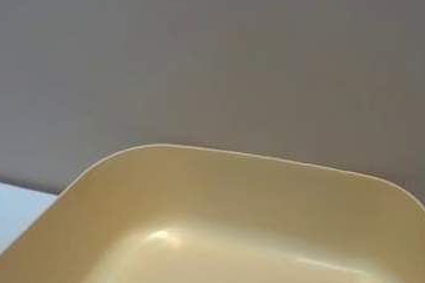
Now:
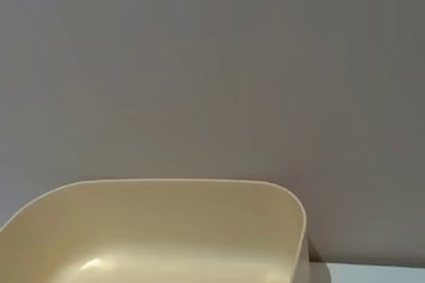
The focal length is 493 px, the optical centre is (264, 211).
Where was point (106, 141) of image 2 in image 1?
[206, 102]
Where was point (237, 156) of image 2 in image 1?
[364, 144]
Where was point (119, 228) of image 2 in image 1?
[196, 202]
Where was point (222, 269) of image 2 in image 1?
[310, 268]
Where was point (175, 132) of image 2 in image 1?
[294, 105]
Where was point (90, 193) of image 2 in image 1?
[172, 158]
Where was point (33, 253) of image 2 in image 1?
[98, 216]
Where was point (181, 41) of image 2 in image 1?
out of view
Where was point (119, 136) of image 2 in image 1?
[223, 99]
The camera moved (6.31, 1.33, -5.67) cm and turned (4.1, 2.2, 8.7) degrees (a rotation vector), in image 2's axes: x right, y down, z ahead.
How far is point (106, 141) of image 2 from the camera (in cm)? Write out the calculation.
Same point in image 1: (206, 102)
Lens distortion: small
Without the rotation = (206, 102) rotated by (-4.1, -2.2, -8.7) degrees = (175, 149)
Disparity in x = 175 - 106 = 69 px
Pixels from centre = 175 - 264 = -89 px
Depth = (focal length · move right - pixels from centre · move ahead) / disparity = (493 · 6.31 - (-89) · (-5.67)) / 69 = (3110.83 - 504.63) / 69 = 2606.2 / 69 = 37.8 cm
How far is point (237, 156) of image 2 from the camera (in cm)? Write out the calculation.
Same point in image 1: (364, 144)
Lens distortion: small
Without the rotation = (364, 144) rotated by (-4.1, -2.2, -8.7) degrees = (335, 167)
Disparity in x = 335 - 237 = 98 px
Pixels from centre = 335 - 264 = 71 px
Depth = (focal length · move right - pixels from centre · move ahead) / disparity = (493 · 6.31 - 71 · (-5.67)) / 98 = (3110.83 - (-402.57)) / 98 = 3513.4 / 98 = 35.9 cm
